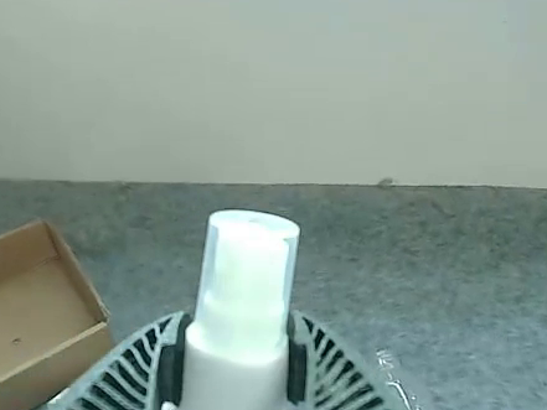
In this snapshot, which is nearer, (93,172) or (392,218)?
(392,218)

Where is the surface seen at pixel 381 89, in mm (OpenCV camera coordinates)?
(90, -96, 470)

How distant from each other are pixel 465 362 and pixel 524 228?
14.7cm

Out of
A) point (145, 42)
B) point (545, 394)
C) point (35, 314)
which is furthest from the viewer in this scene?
point (145, 42)

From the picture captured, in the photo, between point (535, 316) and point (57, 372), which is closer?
point (57, 372)

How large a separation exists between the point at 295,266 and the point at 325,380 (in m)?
0.35

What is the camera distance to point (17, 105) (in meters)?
0.53

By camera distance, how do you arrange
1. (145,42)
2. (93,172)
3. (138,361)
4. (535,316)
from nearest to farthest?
(138,361), (535,316), (145,42), (93,172)

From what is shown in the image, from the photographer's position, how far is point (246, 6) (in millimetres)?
441

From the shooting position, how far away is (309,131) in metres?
0.51

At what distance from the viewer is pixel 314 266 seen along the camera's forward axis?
1.484 feet

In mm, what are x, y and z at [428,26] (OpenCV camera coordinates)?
(117, -135, 431)

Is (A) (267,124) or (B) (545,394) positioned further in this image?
(A) (267,124)

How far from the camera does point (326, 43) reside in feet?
1.48

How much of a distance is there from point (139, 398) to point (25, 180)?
547 mm

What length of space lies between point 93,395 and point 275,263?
0.04 meters

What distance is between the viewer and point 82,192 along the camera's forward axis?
22.12 inches

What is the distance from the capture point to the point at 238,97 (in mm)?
493

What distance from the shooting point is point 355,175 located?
528 millimetres

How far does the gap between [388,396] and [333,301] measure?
32.8 cm

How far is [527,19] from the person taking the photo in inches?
16.45

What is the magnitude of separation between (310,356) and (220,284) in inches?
0.93

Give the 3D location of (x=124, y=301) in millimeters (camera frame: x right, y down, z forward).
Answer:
(-118, 77, 440)
